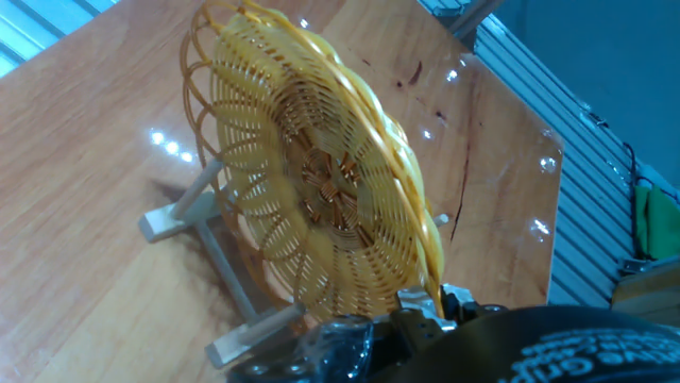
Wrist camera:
Operator: Depth reading at point 133,189?
Robot: 0.392m
Operator: Tell me which of the small wooden dish rack at 182,217 and point 469,194 is more distant from the lens.
Robot: Point 469,194
Operator: depth of point 564,253
Robot: 0.716m
Operator: Who's farther from the camera here, point 402,82 or point 584,233?
Robot: Point 584,233
Operator: How long would a straight line from the small wooden dish rack at 182,217 to point 568,262 be?
Robot: 0.567m
Operator: Guess how far point 568,262 is from the lens.
Robot: 0.711m
Operator: I need to know: is point 665,118 over 2m from the camera? True or false?
Robot: False
